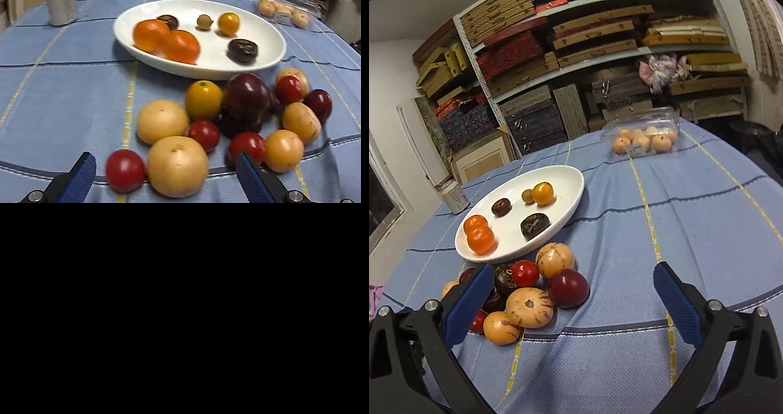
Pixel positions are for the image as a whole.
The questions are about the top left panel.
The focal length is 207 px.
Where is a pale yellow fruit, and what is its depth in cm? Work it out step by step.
Position in the image: (177, 165)
Opposite edges: (146, 167), (208, 167)
Size in the image = 208 - 146 = 62 px
Physical size ≈ 4.2 cm
Distance from the camera = focal length × physical size / size in the image = 207 × 4.2 / 62 = 14.0 cm
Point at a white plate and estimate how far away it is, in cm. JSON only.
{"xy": [262, 31], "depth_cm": 31.3}
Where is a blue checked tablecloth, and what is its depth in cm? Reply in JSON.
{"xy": [31, 105], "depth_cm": 20.6}
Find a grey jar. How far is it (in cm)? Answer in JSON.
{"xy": [61, 4], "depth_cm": 34.0}
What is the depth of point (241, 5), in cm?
48.5
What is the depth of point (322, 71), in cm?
27.8
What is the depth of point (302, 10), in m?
0.406
